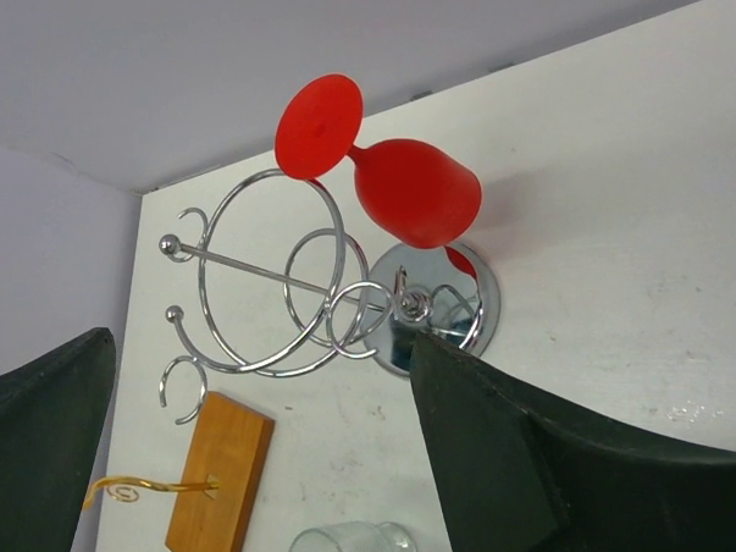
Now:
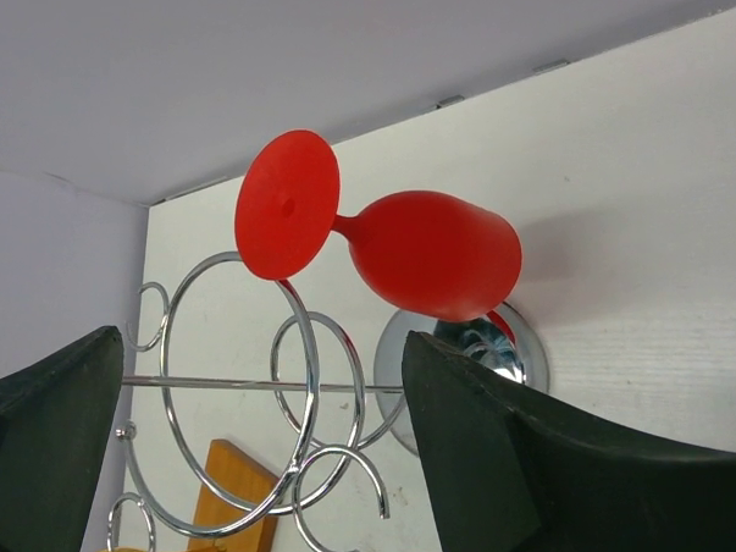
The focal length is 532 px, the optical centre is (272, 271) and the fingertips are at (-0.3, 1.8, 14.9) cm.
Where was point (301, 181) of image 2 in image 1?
[332, 110]
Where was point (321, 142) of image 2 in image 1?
[350, 82]
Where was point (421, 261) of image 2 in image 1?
[408, 189]
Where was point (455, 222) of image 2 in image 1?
[436, 166]
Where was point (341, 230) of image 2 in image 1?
[353, 156]
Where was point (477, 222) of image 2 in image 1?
[452, 168]
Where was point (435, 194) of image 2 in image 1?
[422, 143]
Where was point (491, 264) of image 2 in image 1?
[458, 201]
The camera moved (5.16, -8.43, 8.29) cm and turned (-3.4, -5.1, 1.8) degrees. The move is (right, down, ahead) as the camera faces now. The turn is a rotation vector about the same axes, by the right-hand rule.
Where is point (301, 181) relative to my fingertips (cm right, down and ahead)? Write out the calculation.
Same point in image 1: (332, 110)
Lens distortion: small
Without the rotation = (332, 110) rotated by (3.4, 5.1, -1.8) degrees = (377, 70)
Shift in y = 70 - 181 = -111 px
Pixels from centre = 70 - 271 = -201 px
Depth = (focal length * move down - pixels from centre * move ahead) / shift = (532 * (-8.43) - (-201) * 8.29) / (-111) = (-4484.76 - (-1666.29)) / (-111) = -2818.47 / (-111) = 25.4 cm
Right of the camera = (x - centre x) * depth / focal length = (301 - 272) * 25.4 / 532 = 1.4 cm
Down from the camera = (y - centre y) * depth / focal length = (181 - 271) * 25.4 / 532 = -4.3 cm
Offset = (right, down, depth) - fingertips = (1.4, -4.3, 25.4) - (-0.3, 1.8, 14.9) = (1.7, -6.1, 10.5) cm
Between the fingers? no
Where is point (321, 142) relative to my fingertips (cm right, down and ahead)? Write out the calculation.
Same point in image 1: (350, 82)
Lens distortion: small
Without the rotation = (350, 82) rotated by (3.4, 5.1, -1.8) degrees = (395, 39)
Shift in y = 39 - 142 = -103 px
Pixels from centre = 39 - 271 = -232 px
Depth = (focal length * move down - pixels from centre * move ahead) / shift = (532 * (-8.43) - (-232) * 8.29) / (-103) = (-4484.76 - (-1923.28)) / (-103) = -2561.48 / (-103) = 24.9 cm
Right of the camera = (x - centre x) * depth / focal length = (321 - 272) * 24.9 / 532 = 2.3 cm
Down from the camera = (y - centre y) * depth / focal length = (142 - 271) * 24.9 / 532 = -6.0 cm
Offset = (right, down, depth) - fingertips = (2.3, -6.0, 24.9) - (-0.3, 1.8, 14.9) = (2.6, -7.8, 10.0) cm
Between the fingers? no
